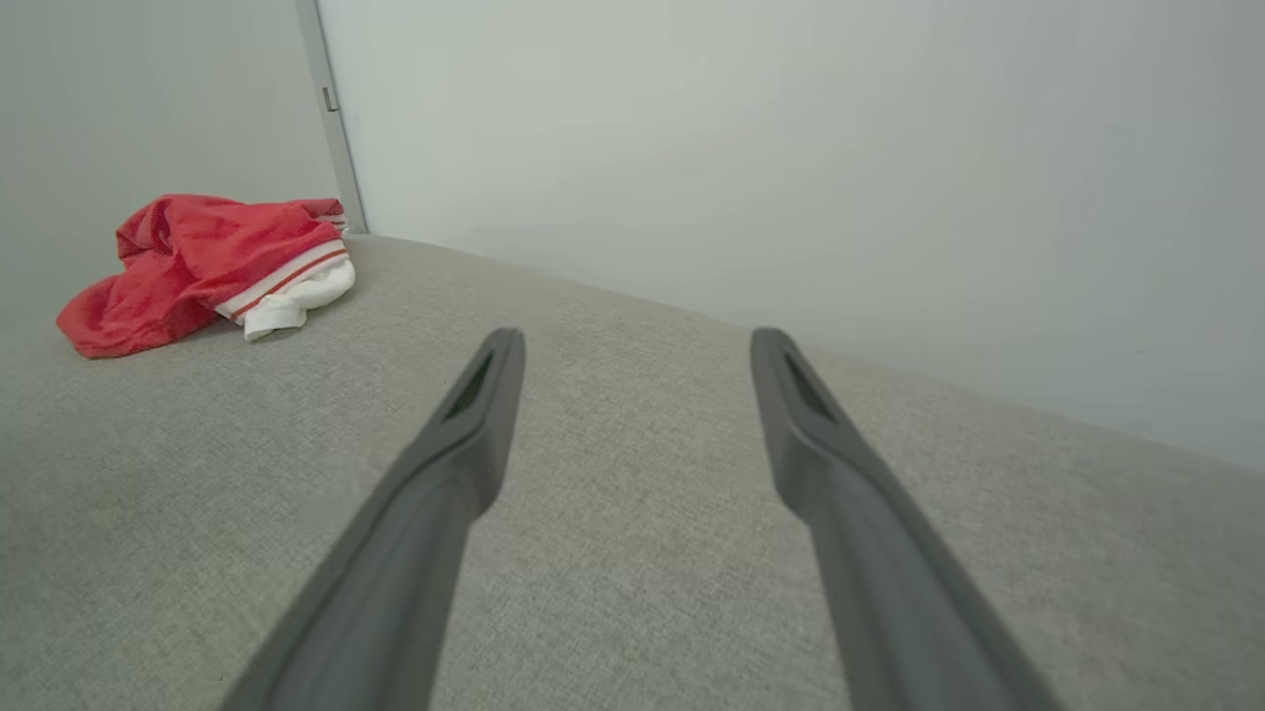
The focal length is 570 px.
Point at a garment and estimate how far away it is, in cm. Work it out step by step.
Pixel: (227, 258)
Opposite edges: (102, 280), (345, 250)
Size in pixels = √((345 − 102)² + (280 − 250)²) = 245 px
True size ≈ 18.7 cm
Depth = focal length × true size ÷ size in pixels = 570 × 18.7 ÷ 245 = 43.5 cm
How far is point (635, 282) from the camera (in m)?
0.689
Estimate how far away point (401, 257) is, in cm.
53.8
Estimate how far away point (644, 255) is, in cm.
66.8
